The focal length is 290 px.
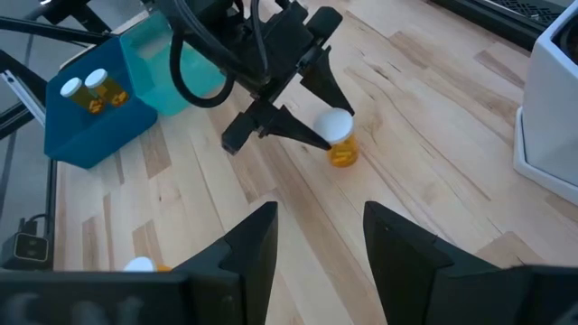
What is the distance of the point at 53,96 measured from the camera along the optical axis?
59.4 centimetres

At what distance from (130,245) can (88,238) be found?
8.9cm

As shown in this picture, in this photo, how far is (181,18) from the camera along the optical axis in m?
0.222

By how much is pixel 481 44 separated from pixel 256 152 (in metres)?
0.346

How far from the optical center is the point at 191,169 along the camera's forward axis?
456 mm

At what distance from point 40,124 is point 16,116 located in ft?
0.226

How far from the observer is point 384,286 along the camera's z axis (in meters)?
0.088

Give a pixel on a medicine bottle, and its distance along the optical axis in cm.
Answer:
(342, 150), 34.2 cm

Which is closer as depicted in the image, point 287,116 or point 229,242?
point 229,242

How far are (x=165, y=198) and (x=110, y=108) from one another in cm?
30.1

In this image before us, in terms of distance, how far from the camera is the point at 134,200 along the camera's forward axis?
1.514ft

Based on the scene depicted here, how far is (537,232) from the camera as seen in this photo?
0.275 m

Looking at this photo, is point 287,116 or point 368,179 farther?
point 368,179

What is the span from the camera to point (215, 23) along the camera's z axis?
26.5 centimetres

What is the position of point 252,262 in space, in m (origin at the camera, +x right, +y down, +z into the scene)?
(-0.009, 0.023, 0.072)

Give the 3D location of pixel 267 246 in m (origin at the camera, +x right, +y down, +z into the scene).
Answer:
(-0.007, 0.024, 0.088)

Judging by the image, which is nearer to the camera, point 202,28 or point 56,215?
point 202,28

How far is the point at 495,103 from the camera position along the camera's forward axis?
35.1cm
